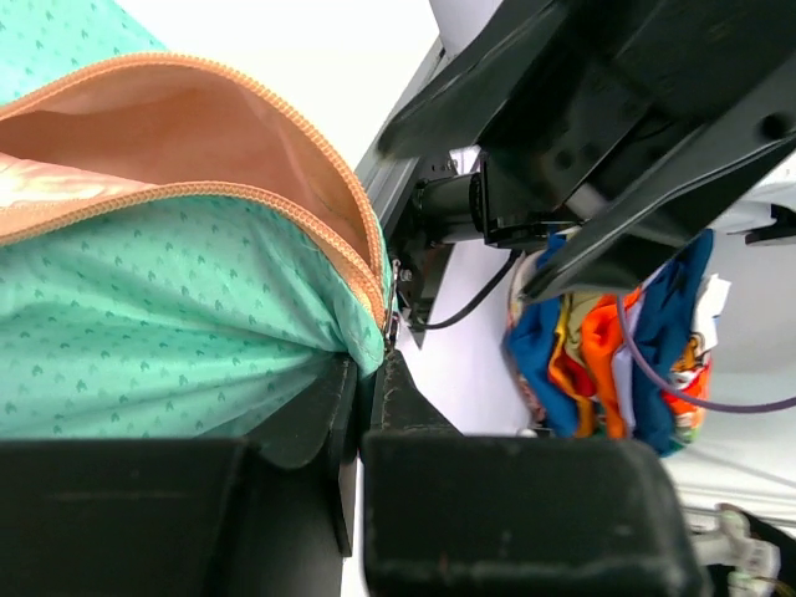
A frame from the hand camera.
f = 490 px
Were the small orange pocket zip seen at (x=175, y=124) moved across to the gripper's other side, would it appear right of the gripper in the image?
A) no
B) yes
B
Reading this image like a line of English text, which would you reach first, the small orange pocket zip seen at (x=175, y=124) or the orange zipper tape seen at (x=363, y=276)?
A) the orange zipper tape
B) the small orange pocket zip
B
